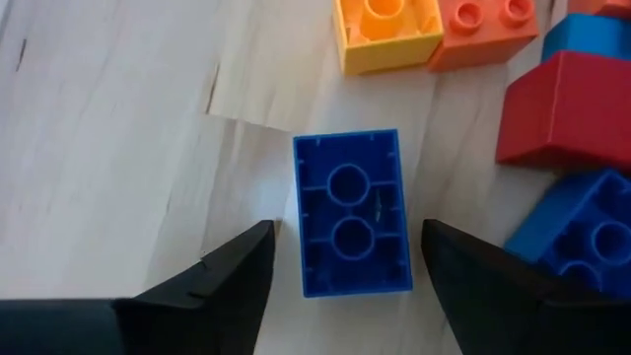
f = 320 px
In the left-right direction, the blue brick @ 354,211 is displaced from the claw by 1 mm right.
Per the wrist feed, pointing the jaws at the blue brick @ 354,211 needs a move up.
